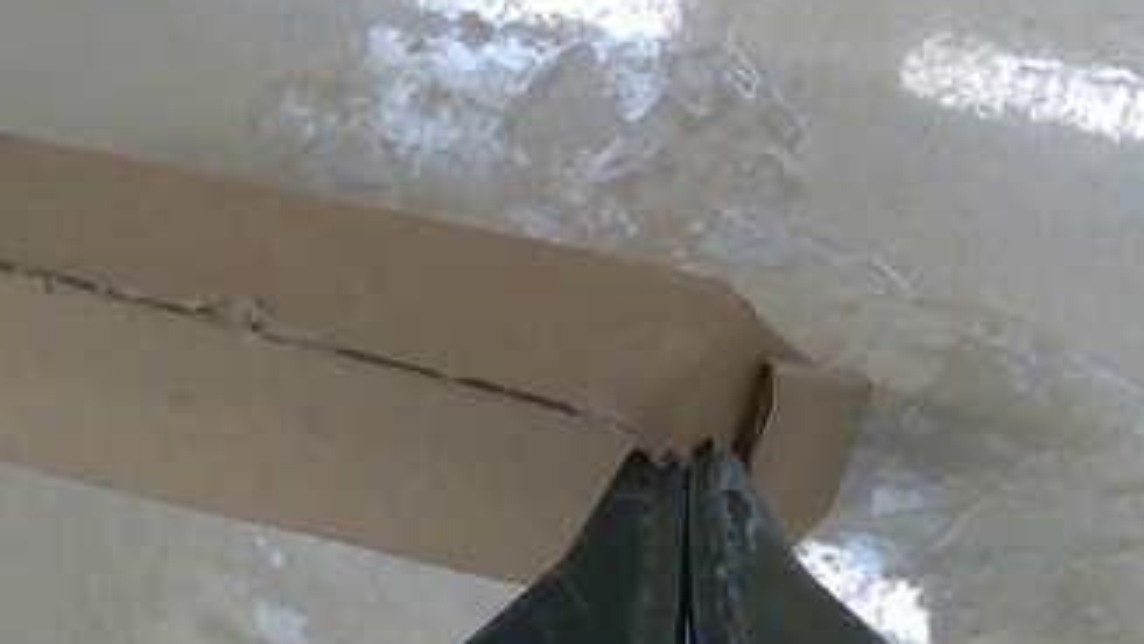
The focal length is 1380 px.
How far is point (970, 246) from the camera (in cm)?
27.8
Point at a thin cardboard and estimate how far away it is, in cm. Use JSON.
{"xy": [428, 390], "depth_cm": 15.6}
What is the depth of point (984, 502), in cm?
27.9
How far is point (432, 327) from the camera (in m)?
0.155
